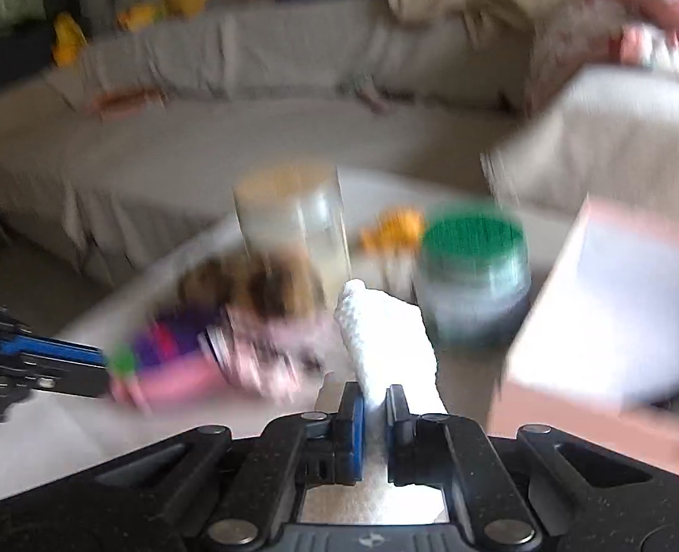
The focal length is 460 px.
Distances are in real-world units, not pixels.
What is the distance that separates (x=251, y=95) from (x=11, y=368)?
4.007 feet

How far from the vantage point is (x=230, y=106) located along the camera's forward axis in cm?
118.0

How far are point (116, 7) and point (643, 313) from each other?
2.362 m

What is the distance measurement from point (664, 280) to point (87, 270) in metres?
1.314

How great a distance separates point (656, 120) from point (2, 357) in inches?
19.36

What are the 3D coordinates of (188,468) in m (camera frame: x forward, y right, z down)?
(0.072, -0.026, 0.032)

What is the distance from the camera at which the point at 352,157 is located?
77.3 cm

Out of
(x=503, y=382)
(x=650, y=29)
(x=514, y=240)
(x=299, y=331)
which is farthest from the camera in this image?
(x=650, y=29)

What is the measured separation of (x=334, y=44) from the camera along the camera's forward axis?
1.114 meters

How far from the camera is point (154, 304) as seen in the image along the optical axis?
395 millimetres

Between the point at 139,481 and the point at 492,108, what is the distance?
1.033m

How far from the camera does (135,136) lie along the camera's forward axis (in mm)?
1129

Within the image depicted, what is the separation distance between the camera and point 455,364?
293 millimetres

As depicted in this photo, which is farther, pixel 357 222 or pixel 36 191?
pixel 36 191

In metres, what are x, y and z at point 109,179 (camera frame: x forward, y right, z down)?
(0.949, -0.519, -0.216)

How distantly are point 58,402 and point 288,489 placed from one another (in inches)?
12.67

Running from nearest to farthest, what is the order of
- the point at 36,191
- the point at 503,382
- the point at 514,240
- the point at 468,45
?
the point at 503,382 → the point at 514,240 → the point at 468,45 → the point at 36,191

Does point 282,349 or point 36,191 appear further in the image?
point 36,191

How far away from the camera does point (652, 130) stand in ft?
1.057

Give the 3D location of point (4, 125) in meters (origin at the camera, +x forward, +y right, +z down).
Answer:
(1.620, -1.508, -0.667)

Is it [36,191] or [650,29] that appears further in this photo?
[36,191]

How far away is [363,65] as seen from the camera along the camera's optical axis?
1094 millimetres

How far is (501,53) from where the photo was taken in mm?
883
